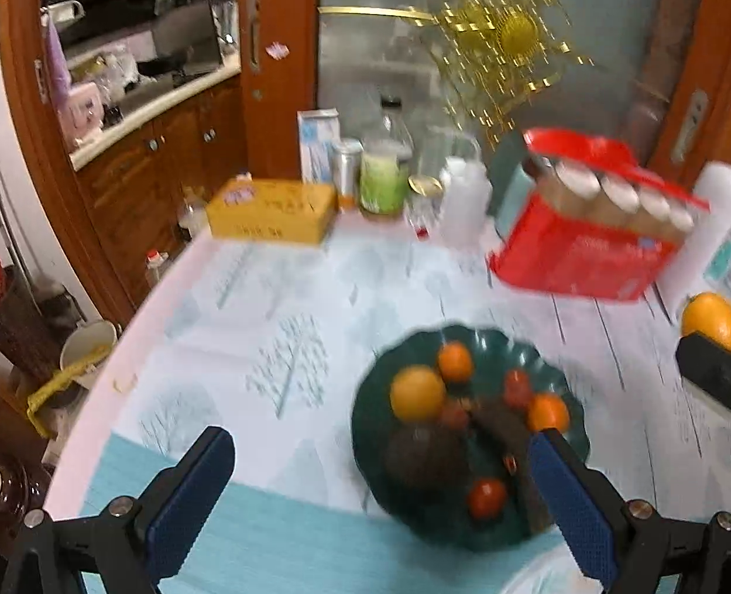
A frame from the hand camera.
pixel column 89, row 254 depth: 90 cm.
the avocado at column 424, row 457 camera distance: 25 cm.
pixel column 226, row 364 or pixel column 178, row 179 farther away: Pixel column 178, row 179.
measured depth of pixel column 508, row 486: 28 cm.
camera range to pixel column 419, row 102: 53 cm.
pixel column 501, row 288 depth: 47 cm.
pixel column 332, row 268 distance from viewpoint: 48 cm.
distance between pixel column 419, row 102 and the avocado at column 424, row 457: 52 cm.
